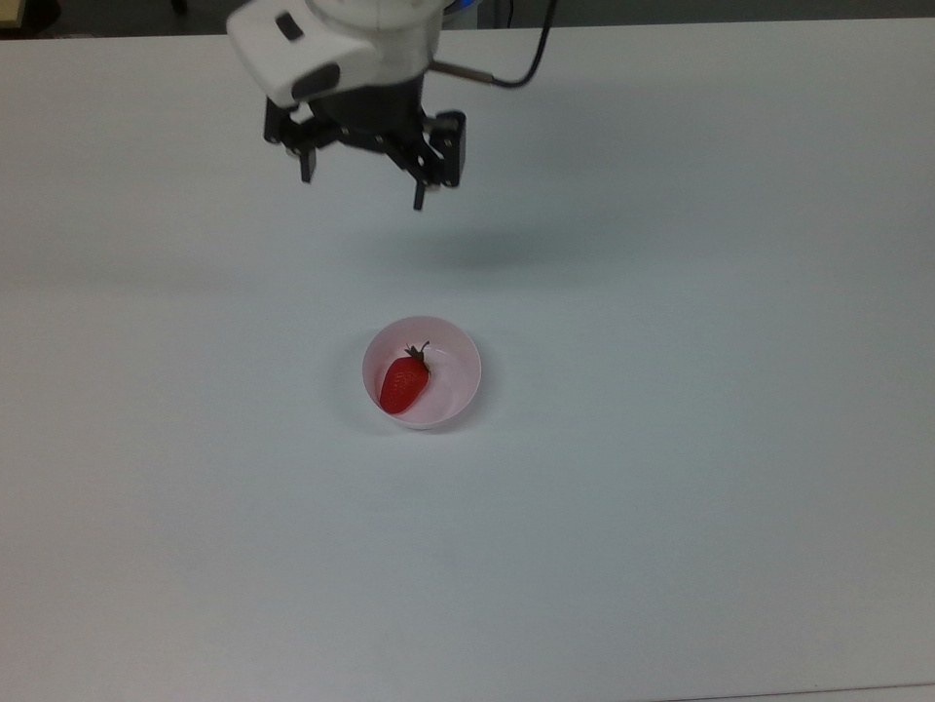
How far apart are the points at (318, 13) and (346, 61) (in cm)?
3.1
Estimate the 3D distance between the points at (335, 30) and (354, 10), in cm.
2.0
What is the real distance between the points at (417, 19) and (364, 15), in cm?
3.3
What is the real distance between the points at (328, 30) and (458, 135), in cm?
14.3
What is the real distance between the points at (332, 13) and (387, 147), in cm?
14.2
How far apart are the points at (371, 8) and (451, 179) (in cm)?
18.9
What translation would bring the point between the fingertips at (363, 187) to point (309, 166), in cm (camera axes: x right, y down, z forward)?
-3.9, -1.2, -2.6
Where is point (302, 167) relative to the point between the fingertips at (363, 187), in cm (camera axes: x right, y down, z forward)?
-4.4, -1.1, -2.8
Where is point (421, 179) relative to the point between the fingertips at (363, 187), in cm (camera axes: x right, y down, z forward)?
5.1, 0.2, -4.3
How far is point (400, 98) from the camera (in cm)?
57.5
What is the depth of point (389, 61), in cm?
52.8
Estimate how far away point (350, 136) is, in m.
0.629
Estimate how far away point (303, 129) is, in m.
0.669
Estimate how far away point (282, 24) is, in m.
0.513
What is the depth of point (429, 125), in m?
0.627
